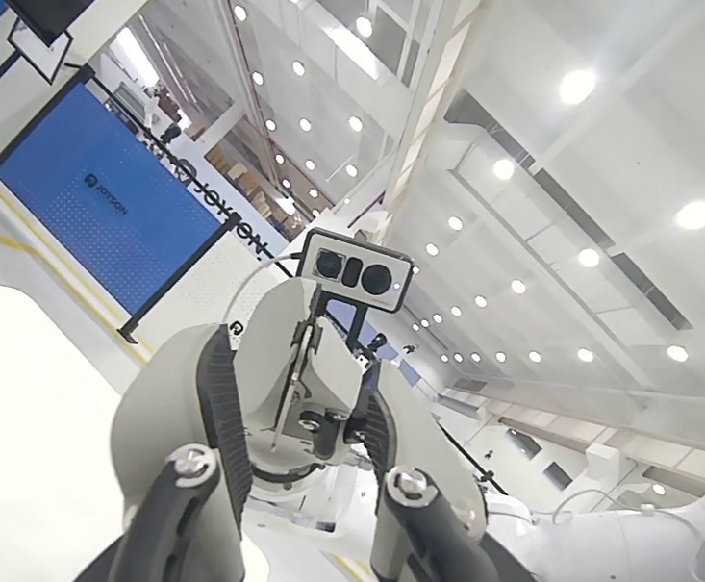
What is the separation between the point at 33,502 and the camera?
1.192 feet

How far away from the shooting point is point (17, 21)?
222.1cm

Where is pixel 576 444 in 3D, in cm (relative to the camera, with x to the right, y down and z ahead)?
(306.5, 207.3, 613.4)

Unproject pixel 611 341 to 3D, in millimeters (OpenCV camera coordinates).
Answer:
(2755, 542, 5003)

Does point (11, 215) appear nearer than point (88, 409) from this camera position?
No

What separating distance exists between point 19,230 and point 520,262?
474.8 cm

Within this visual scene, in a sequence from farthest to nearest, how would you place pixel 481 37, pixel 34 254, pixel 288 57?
pixel 288 57, pixel 481 37, pixel 34 254

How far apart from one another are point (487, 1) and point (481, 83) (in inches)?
26.85

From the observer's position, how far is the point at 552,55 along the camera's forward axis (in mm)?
3408

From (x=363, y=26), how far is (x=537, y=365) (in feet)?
15.258

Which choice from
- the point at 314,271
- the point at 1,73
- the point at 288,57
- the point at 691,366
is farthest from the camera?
the point at 288,57

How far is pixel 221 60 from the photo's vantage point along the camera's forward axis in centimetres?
677.4

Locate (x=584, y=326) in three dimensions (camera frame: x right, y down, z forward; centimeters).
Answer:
(254.2, 39.3, 518.3)

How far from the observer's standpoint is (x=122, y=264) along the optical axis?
3.132 m

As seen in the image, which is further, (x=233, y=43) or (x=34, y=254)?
(x=233, y=43)

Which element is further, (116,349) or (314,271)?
(116,349)

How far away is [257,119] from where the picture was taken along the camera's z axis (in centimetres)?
688.4

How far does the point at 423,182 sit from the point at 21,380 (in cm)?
548.9

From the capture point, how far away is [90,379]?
2.135 feet

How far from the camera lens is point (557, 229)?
458.5 cm

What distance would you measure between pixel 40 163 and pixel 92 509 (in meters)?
3.516

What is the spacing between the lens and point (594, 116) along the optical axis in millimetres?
3427

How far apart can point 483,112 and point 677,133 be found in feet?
5.592
